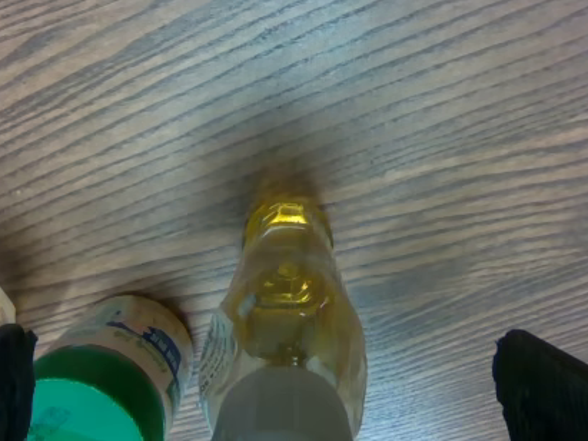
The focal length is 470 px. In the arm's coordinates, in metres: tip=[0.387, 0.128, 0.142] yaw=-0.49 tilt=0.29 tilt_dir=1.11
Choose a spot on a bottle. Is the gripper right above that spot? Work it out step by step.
Bottle: at (283, 367)
Where the gripper would land: (274, 319)
Gap right in the picture ≈ 0.002 m
Gap up in the picture ≈ -0.004 m
Picture right, in the arm's axes = (cos(yaw), sin(yaw)) = (cos(-0.49), sin(-0.49)) = (0.882, -0.471)
Picture up, in the arm's axes = (-sin(yaw), cos(yaw)) = (0.471, 0.882)
Move = gap right * picture right + gap up * picture up = 0.002 * (0.882, -0.471) + (-0.004) * (0.471, 0.882) = (0.000, -0.004) m
New position = tip + move = (0.387, 0.128) + (0.000, -0.004) = (0.387, 0.124) m
Length of the move = sqrt(0.000^2 + (-0.004)^2) = 0.004 m
Lined up (within 0.02 m)? 0.004 < 0.02, so yes
